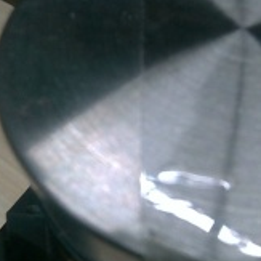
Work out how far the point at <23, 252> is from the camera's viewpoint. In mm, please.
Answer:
79mm.
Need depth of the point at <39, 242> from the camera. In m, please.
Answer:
0.079m.
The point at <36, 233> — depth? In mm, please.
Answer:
79mm.
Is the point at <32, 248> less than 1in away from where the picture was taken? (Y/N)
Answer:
N.
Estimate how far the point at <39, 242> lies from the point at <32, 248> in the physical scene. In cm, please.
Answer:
0.2cm.
